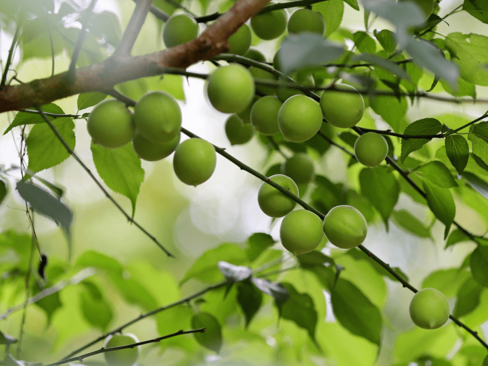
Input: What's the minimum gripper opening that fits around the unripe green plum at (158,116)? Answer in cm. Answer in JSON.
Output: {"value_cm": 2.8}
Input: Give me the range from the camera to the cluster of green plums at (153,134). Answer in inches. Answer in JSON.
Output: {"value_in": 13.0}
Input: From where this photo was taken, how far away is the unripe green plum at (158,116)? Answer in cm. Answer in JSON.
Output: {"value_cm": 32.4}
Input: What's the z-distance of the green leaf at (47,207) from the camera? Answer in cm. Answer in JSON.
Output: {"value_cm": 32.9}
